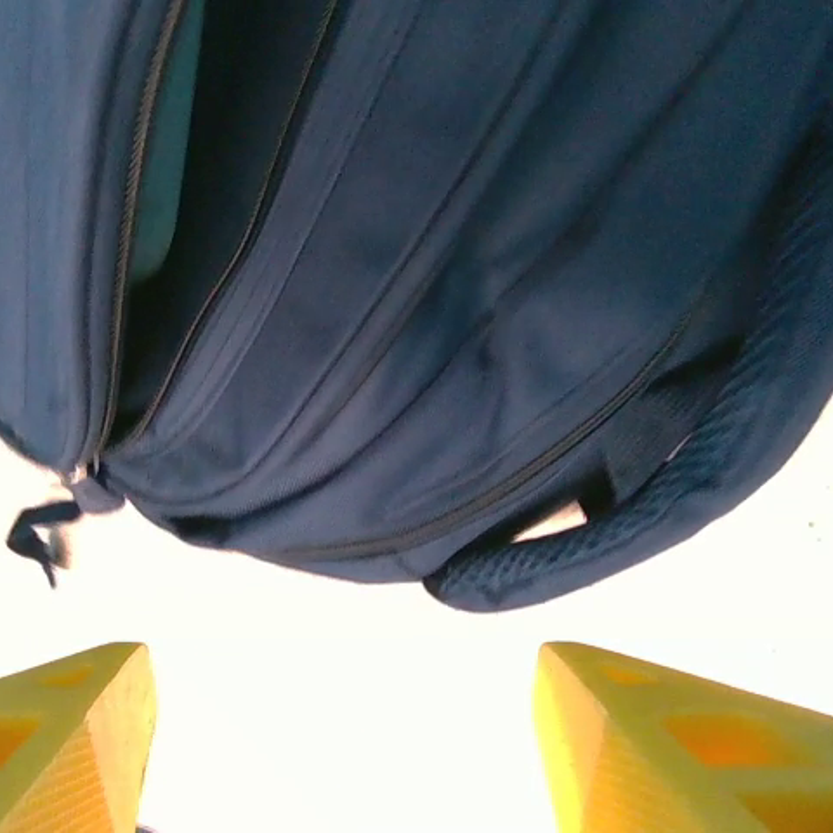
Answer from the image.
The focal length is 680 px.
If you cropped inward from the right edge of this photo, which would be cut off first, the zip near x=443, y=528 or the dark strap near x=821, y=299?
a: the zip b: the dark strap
b
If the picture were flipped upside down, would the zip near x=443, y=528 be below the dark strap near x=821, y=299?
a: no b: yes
a
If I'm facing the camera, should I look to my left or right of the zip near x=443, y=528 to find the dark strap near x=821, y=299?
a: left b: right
a
